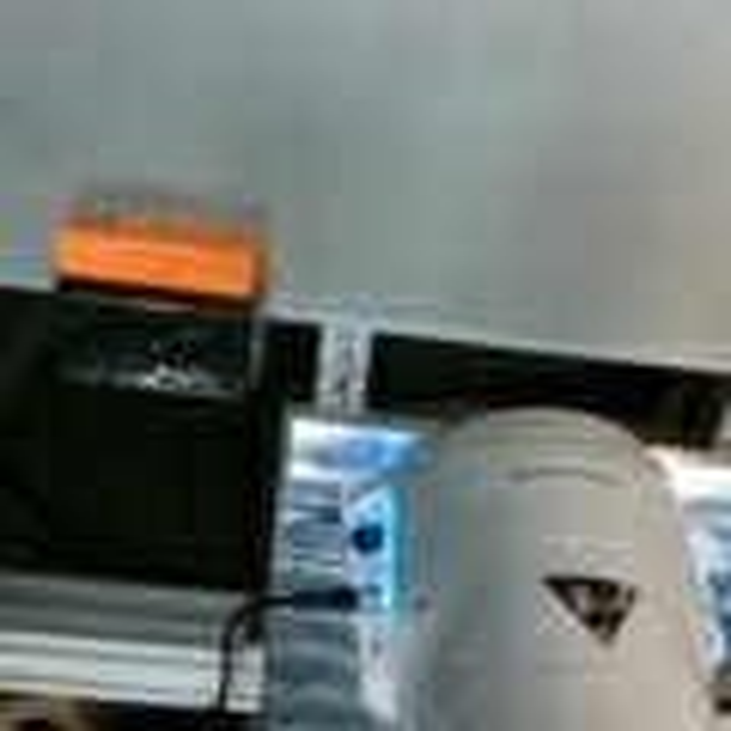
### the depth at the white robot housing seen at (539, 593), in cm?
34.6

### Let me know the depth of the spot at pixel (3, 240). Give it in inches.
11.2

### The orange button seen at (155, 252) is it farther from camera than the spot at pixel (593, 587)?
no

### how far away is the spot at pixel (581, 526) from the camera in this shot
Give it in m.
0.375

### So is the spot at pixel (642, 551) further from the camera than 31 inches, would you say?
no

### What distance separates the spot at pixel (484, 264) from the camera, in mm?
284

